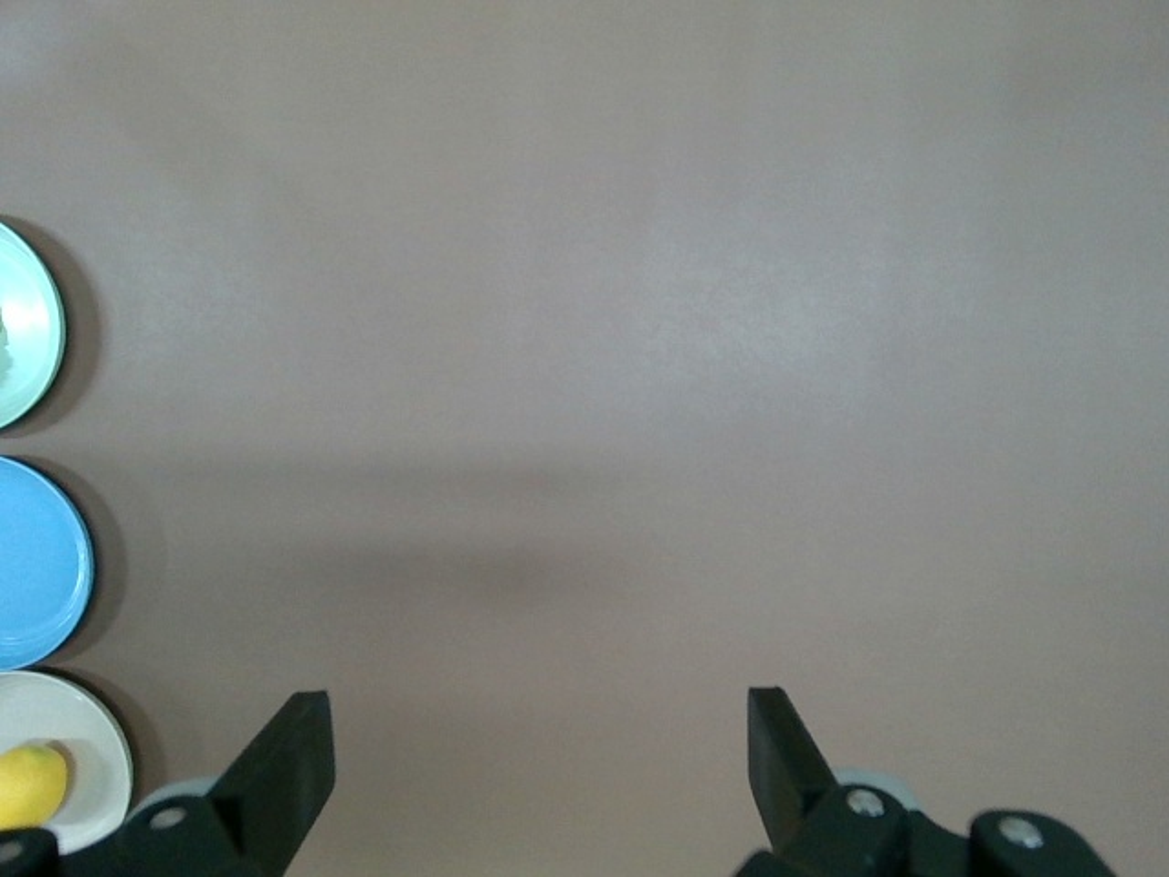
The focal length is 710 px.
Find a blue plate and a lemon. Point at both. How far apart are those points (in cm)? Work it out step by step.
Blue plate: pixel (46, 549), depth ~ 64.0 cm
Lemon: pixel (33, 771), depth ~ 62.5 cm
Offset in the image plane ~ 19.6 cm
Depth offset = 64.0 - 62.5 = 1.5 cm
Total distance = sqrt(offset in the image plane**2 + depth offset**2) = sqrt(19.6**2 + 1.5**2) = 19.7 cm
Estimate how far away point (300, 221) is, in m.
0.609
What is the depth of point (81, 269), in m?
0.624
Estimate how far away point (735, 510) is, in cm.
61.2
